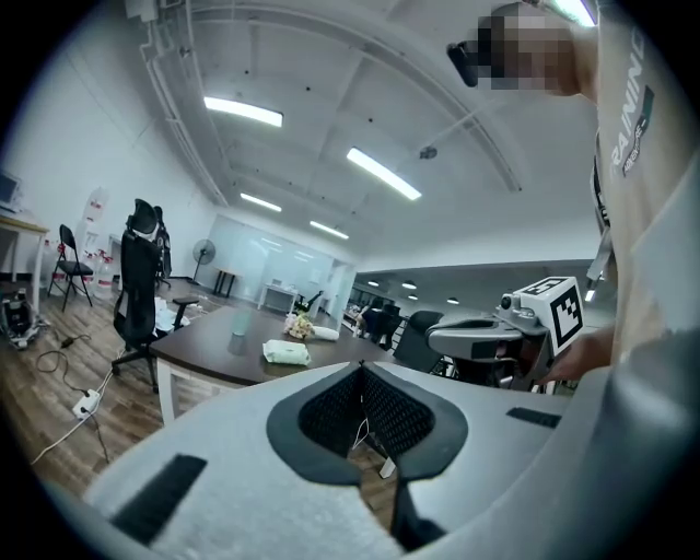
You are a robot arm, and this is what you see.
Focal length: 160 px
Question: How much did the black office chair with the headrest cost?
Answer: I can't tell what the chair cost from a photo.

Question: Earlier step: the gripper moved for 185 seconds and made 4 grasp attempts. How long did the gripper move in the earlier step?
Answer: The gripper moved for 185 seconds.

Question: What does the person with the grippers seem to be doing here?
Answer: Possibly demonstrating tabletop object handling

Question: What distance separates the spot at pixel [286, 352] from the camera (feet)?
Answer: 1.9 feet

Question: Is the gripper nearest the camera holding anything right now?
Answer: No, nothing can be seen held between its dark jaws.

